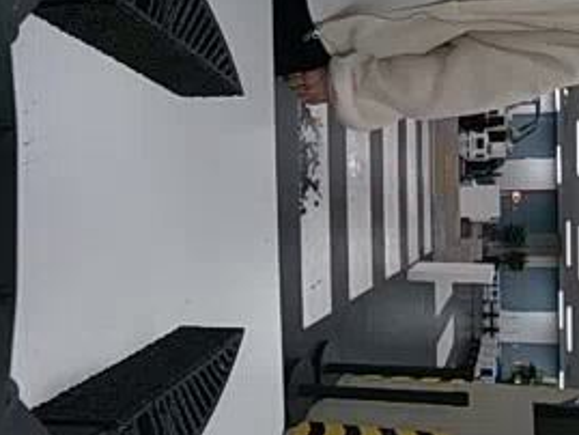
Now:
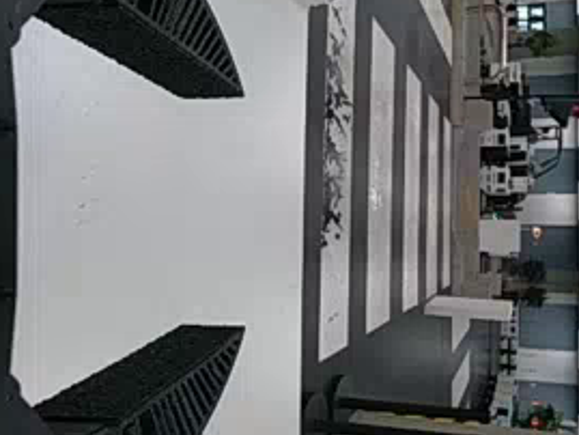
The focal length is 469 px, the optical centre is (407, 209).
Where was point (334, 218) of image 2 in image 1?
[312, 185]
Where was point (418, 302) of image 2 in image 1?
[401, 268]
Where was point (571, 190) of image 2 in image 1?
[549, 154]
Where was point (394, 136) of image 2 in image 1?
hidden
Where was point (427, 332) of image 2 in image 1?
[410, 298]
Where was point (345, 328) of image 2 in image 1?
[328, 295]
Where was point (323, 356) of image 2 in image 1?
[308, 322]
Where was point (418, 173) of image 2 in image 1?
[396, 139]
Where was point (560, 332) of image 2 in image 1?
[541, 294]
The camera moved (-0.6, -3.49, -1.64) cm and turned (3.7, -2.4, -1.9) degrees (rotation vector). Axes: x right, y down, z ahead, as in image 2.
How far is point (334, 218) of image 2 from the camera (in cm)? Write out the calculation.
Match in image 1: (312, 185)
Lens distortion: small
With the camera's turn undone = (312, 185) rotated by (-3.7, 2.4, 1.9) degrees = (333, 213)
Shift in y = 213 - 218 = -5 px, too small to triangulate
Depth ≈ 272.1 cm
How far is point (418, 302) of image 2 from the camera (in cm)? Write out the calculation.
Match in image 1: (401, 268)
Lens distortion: small
With the camera's turn undone = (401, 268) rotated by (-3.7, 2.4, 1.9) degrees = (418, 299)
Shift in y = 299 - 302 = -3 px, too small to triangulate
Depth ≈ 470.0 cm
